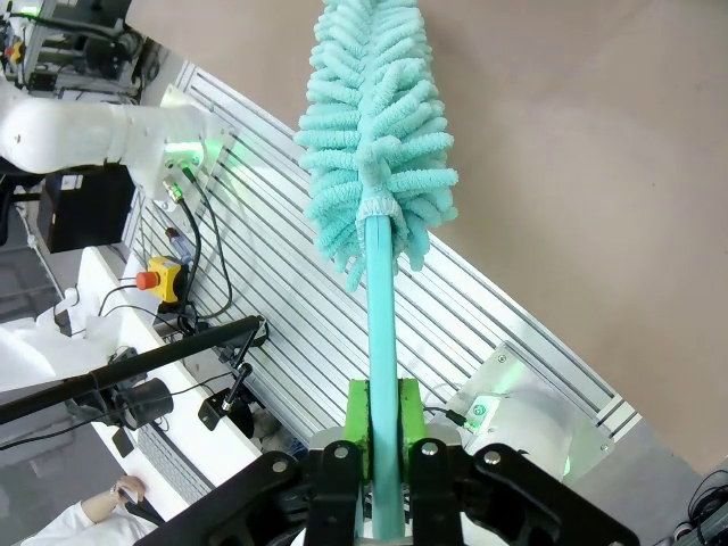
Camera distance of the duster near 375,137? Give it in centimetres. 14.1 cm.
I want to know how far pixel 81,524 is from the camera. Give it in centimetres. 93.4 cm.
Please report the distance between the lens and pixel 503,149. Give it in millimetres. 371 mm.
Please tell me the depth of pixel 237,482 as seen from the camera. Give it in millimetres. 92 mm.
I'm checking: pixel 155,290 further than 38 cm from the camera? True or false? True.
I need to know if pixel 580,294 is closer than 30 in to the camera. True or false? True.
